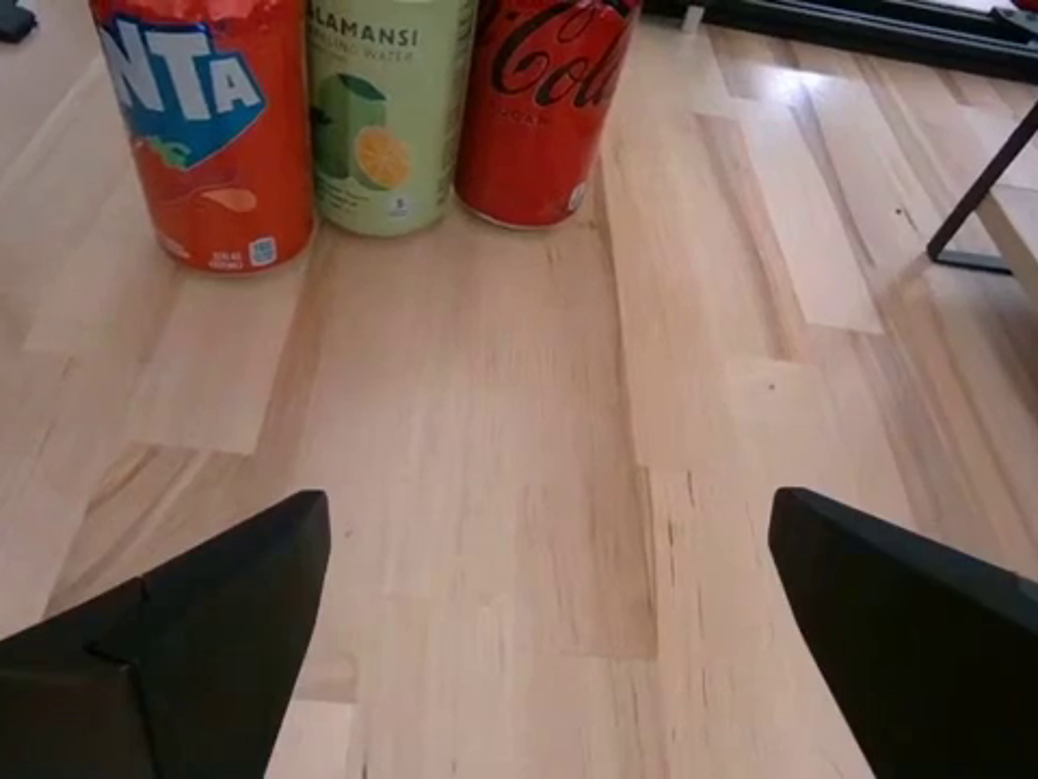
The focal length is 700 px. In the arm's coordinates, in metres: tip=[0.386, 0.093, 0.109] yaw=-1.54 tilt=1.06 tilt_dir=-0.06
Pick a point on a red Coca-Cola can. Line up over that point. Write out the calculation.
Red Coca-Cola can: pixel (548, 42)
Spot straight below the gripper: (464, 726)
Offset right in the picture ~ 0.015 m
Offset up in the picture ~ 0.216 m
Picture right, in the arm's axes = (cos(yaw), sin(yaw)) = (cos(-1.54), sin(-1.54)) = (0.031, -1.000)
Picture up, in the arm's axes = (-sin(yaw), cos(yaw)) = (1.000, 0.031)
Move = offset right * picture right + offset up * picture up = 0.015 * (0.031, -1.000) + 0.216 * (1.000, 0.031) = (0.216, -0.008) m
Target = tip + move = (0.386, 0.093) + (0.216, -0.008) = (0.602, 0.085) m
Distance to move = sqrt(0.216**2 + (-0.008)**2) = 0.216 m
Already lined up (within 0.02 m)? 0.216 >= 0.02, so no
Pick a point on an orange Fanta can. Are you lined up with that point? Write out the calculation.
Orange Fanta can: pixel (206, 55)
Spot straight below the gripper: (464, 726)
Offset right in the picture ~ -0.096 m
Offset up in the picture ~ 0.162 m
Picture right, in the arm's axes = (cos(yaw), sin(yaw)) = (cos(-1.54), sin(-1.54)) = (0.031, -1.000)
Picture up, in the arm's axes = (-sin(yaw), cos(yaw)) = (1.000, 0.031)
Move = offset right * picture right + offset up * picture up = -0.096 * (0.031, -1.000) + 0.162 * (1.000, 0.031) = (0.159, 0.101) m
Target = tip + move = (0.386, 0.093) + (0.159, 0.101) = (0.545, 0.194) m
Distance to move = sqrt(0.159**2 + 0.101**2) = 0.188 m
Lined up (within 0.02 m)? 0.188 >= 0.02, so no
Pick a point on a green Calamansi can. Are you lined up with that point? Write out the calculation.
Green Calamansi can: pixel (390, 44)
Spot straight below the gripper: (464, 726)
Offset right in the picture ~ -0.043 m
Offset up in the picture ~ 0.197 m
Picture right, in the arm's axes = (cos(yaw), sin(yaw)) = (cos(-1.54), sin(-1.54)) = (0.031, -1.000)
Picture up, in the arm's axes = (-sin(yaw), cos(yaw)) = (1.000, 0.031)
Move = offset right * picture right + offset up * picture up = -0.043 * (0.031, -1.000) + 0.197 * (1.000, 0.031) = (0.196, 0.049) m
Target = tip + move = (0.386, 0.093) + (0.196, 0.049) = (0.582, 0.142) m
Distance to move = sqrt(0.196**2 + 0.049**2) = 0.202 m
Lined up (within 0.02 m)? 0.202 >= 0.02, so no
